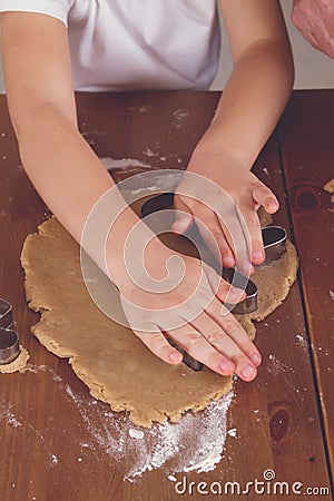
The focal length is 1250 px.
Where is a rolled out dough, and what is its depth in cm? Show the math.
Position in the image: (117, 343)
Opposite edges: (28, 298), (231, 379)
Apparent size = sqrt((231 - 28)^2 + (379 - 298)^2) = 219 px
True size: about 23.0 cm
Depth = focal length * true size / apparent size = 1250 * 23.0 / 219 = 131.3 cm
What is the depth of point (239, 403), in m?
1.257
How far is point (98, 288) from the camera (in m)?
1.378
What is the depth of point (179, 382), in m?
1.278
